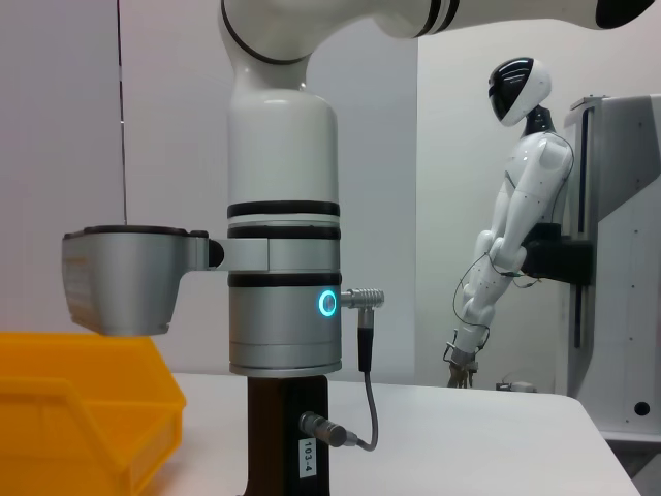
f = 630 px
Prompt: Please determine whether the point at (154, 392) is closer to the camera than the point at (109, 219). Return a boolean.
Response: True

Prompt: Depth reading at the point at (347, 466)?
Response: 57.5 cm.

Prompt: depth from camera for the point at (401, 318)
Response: 82.5 cm.

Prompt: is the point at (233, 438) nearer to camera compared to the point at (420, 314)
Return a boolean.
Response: True

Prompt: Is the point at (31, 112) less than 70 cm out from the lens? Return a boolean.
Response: False

